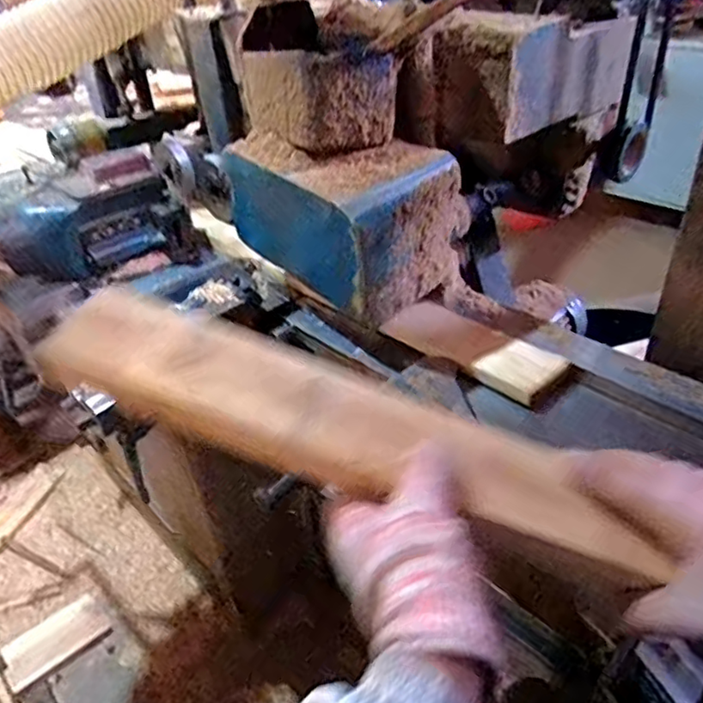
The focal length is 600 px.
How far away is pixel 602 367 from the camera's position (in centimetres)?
69.1

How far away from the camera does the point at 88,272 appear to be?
3.299 feet

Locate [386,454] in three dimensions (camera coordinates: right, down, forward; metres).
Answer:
(0.023, 0.067, 0.391)

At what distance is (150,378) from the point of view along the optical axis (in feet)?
1.249

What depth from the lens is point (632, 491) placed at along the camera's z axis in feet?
1.340

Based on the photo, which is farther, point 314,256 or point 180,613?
point 180,613

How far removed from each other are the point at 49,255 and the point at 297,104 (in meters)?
0.510

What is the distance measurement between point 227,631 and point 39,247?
0.935 metres

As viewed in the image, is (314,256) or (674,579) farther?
(314,256)

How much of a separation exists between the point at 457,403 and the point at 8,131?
2.012 metres

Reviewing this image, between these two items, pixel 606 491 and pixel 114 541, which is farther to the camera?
pixel 114 541

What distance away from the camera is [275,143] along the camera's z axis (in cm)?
78.4

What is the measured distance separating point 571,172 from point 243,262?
2.005ft

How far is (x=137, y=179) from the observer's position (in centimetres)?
101.6

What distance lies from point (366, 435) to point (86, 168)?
862 mm

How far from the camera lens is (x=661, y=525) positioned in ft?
1.284

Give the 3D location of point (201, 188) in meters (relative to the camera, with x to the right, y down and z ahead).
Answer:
(-0.298, -0.324, 1.183)

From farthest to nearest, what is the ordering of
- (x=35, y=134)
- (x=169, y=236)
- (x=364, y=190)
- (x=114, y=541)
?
(x=35, y=134) → (x=114, y=541) → (x=169, y=236) → (x=364, y=190)

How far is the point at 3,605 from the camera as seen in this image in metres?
1.439

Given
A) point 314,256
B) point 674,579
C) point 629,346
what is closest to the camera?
point 674,579

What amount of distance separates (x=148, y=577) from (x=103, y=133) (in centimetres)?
113.6

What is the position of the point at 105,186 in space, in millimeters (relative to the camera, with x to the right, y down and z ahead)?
(-417, -280, 1007)

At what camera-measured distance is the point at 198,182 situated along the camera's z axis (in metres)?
1.185
